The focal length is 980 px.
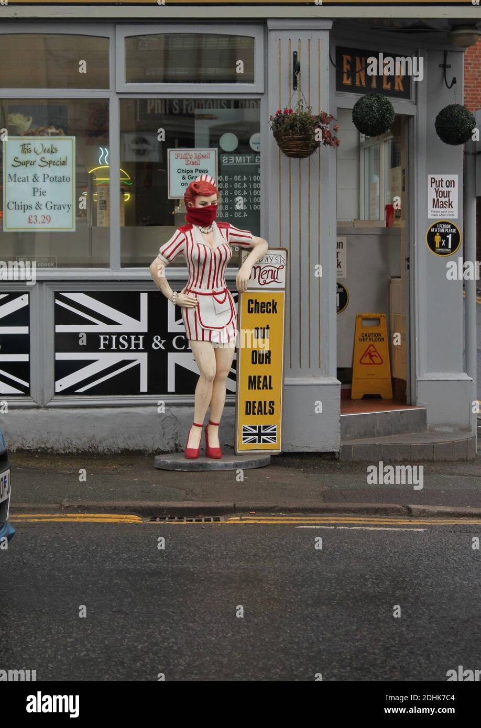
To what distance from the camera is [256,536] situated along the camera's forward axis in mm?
6758

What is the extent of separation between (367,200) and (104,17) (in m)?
5.15

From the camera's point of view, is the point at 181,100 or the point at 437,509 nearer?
the point at 437,509

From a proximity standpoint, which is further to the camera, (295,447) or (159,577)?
(295,447)

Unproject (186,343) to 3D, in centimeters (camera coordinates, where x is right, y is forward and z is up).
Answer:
(-53, 961, 20)

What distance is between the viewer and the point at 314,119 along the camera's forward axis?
357 inches

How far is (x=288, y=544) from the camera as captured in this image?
6.55 m

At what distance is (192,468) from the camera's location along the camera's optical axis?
8.77 m

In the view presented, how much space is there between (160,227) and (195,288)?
1322 mm

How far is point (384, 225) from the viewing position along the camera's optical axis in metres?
12.1

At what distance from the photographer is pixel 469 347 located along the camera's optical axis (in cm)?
1059

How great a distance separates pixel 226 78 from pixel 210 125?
47 centimetres

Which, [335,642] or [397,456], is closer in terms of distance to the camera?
[335,642]

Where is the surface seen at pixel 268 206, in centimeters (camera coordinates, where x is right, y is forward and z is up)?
(27, 954, 153)

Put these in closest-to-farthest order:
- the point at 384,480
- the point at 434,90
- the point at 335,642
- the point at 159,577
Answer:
the point at 335,642 < the point at 159,577 < the point at 384,480 < the point at 434,90

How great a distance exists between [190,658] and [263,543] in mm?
2044

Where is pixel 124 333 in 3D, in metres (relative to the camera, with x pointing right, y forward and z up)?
(-1.13, 9.59, 0.29)

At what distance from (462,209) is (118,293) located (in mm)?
3816

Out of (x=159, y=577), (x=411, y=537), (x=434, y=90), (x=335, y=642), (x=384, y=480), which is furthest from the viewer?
(x=434, y=90)

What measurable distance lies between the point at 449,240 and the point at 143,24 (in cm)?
380

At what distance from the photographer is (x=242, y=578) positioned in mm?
5809

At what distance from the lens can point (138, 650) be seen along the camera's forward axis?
4.65 metres

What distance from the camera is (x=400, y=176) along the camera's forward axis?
36.2 feet
